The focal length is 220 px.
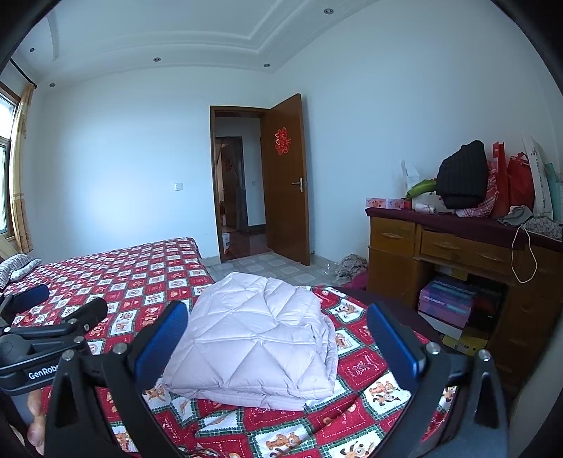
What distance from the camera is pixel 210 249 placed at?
2.574 metres

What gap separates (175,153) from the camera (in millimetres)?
2197

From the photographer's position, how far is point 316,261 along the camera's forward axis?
2.421 metres

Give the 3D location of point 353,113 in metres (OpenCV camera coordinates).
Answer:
(0.692, -1.124, 1.603)

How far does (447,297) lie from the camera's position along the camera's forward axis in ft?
2.830

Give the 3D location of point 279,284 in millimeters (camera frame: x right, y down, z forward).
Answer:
(9, 124, 576)

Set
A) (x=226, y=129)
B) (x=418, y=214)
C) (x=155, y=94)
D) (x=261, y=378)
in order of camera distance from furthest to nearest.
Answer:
(x=226, y=129), (x=155, y=94), (x=418, y=214), (x=261, y=378)

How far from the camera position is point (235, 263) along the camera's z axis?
266.1 cm

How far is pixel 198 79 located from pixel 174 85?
0.339m

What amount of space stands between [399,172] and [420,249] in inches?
28.30

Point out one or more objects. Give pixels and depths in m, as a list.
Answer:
- wooden desk (457, 254): 0.744 m
- red checked cartoon cover (133, 278): 0.861 m

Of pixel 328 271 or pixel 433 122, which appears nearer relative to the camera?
pixel 433 122

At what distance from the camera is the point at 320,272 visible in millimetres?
2214

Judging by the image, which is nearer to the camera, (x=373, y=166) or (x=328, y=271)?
(x=373, y=166)

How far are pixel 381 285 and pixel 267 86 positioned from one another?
3.034 metres

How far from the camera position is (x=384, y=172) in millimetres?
1487

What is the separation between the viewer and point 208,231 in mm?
2542

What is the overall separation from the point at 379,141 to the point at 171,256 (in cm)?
172.5
